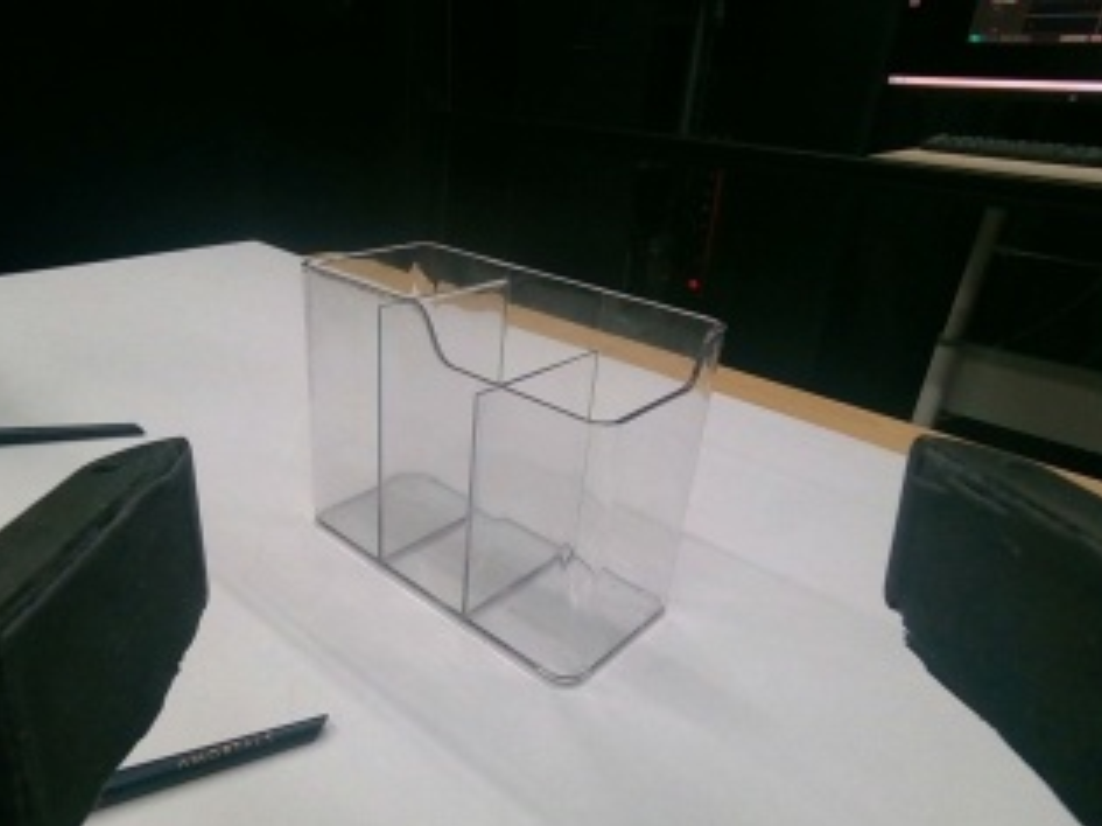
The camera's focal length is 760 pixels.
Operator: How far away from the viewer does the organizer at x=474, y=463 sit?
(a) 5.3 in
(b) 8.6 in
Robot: b
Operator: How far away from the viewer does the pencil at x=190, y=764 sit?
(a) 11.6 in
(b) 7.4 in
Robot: b
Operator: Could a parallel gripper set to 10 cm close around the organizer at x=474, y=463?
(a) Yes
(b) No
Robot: b
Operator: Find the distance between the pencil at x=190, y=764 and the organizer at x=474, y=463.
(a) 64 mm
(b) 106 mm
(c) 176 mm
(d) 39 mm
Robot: b
